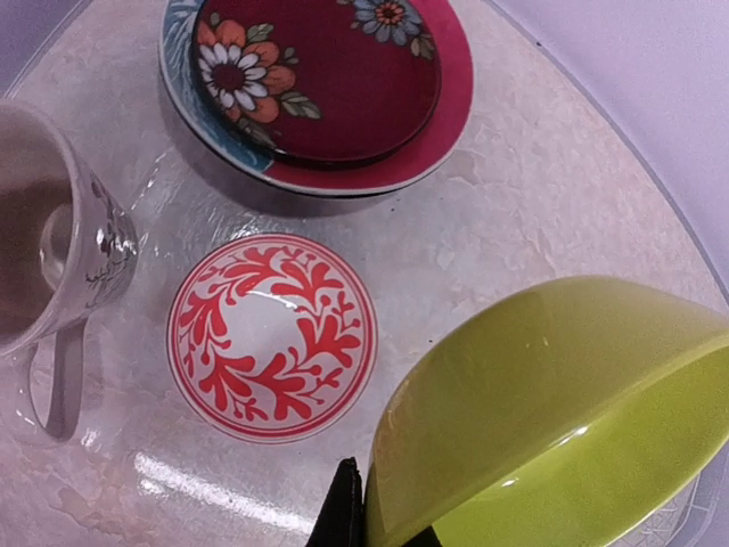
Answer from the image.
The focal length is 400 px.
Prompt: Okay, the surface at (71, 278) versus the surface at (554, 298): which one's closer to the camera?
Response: the surface at (554, 298)

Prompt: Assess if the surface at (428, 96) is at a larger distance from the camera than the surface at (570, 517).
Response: yep

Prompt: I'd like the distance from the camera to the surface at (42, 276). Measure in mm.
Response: around 201mm

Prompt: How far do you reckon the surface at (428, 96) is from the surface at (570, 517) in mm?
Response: around 241mm

